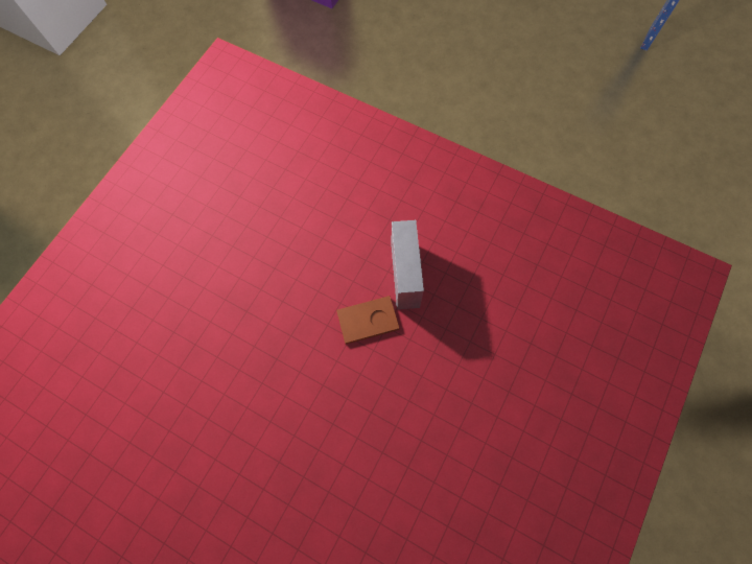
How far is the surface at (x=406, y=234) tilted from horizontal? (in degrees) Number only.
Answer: 0
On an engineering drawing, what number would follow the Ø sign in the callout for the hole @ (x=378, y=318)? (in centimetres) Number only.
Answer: 3.4
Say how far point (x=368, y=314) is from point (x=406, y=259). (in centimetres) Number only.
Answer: 14.2
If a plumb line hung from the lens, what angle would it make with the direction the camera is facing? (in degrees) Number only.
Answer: 19
